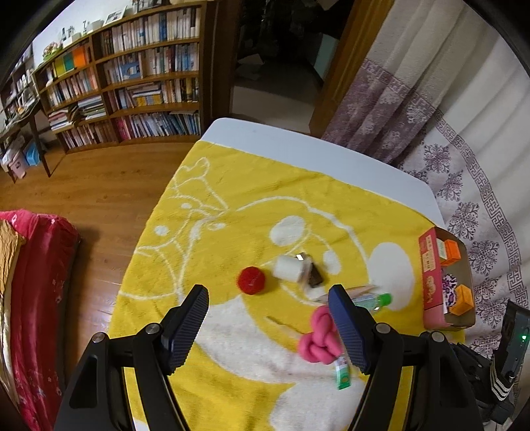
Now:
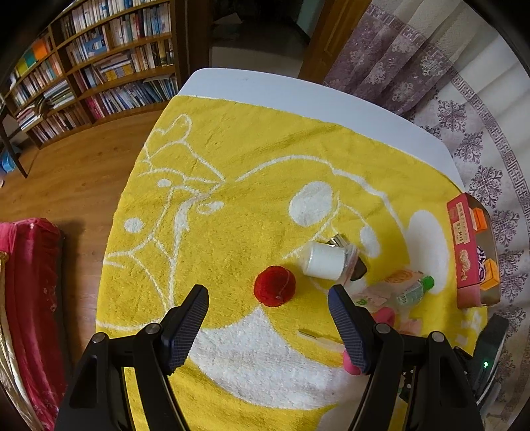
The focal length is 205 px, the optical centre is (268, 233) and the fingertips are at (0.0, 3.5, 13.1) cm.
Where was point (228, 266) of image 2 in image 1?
[222, 265]
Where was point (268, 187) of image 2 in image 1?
[257, 217]
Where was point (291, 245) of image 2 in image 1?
[269, 257]
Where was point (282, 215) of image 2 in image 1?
[265, 237]
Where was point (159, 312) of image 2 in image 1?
[170, 289]
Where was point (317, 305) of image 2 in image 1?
[283, 300]
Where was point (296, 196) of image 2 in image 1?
[277, 225]
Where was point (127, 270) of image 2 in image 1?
[152, 258]
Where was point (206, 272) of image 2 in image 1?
[207, 267]
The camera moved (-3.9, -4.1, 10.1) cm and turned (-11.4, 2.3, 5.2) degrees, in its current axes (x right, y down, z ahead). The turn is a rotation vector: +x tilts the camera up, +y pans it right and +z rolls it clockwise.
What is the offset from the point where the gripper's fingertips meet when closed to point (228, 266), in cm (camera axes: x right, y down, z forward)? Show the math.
Same point in image 1: (222, 265)
Lens distortion: small
Without the rotation = (222, 265) rotated by (11.4, -2.3, -5.2) degrees = (215, 228)
Parallax in y = 228 − 266 = -38 px
Pixels from centre = 228 − 233 = -5 px
Depth = (focal length × move down − pixels from centre × move ahead) / parallax = (205 × (-4.1) − (-5) × 10.1) / (-38) = (-840.5 − (-50.5)) / (-38) = -790 / (-38) = 20.8 cm
Right of the camera ≈ -4.2 cm
Down from the camera ≈ 3.4 cm
From the fingertips = (right, down, depth) − fingertips = (-4.2, 3.4, 20.8) − (0.0, 3.5, 13.1) = (-4.2, -0.1, 7.7) cm
Would closing now pinch that exact spot? no
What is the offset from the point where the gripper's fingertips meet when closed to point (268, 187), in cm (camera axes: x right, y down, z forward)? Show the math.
Same point in image 1: (257, 217)
Lens distortion: small
Without the rotation = (257, 217) rotated by (11.4, -2.3, -5.2) degrees = (245, 176)
Parallax in x = 245 − 268 = -23 px
Pixels from centre = 245 − 268 = -23 px
Depth = (focal length × move right − pixels from centre × move ahead) / parallax = (205 × (-3.9) − (-23) × 10.1) / (-23) = (-799.5 − (-232.3)) / (-23) = -567.2 / (-23) = 24.7 cm
Right of the camera = (x − centre x) × depth / focal length = (268 − 268) × 24.7 / 205 = 0.0 cm
Down from the camera = (y − centre y) × depth / focal length = (187 − 233) × 24.7 / 205 = -5.5 cm
From the fingertips = (right, down, depth) − fingertips = (0.0, -5.5, 24.7) − (0.0, 3.5, 13.1) = (0.0, -9.0, 11.6) cm
Would closing now pinch that exact spot? no
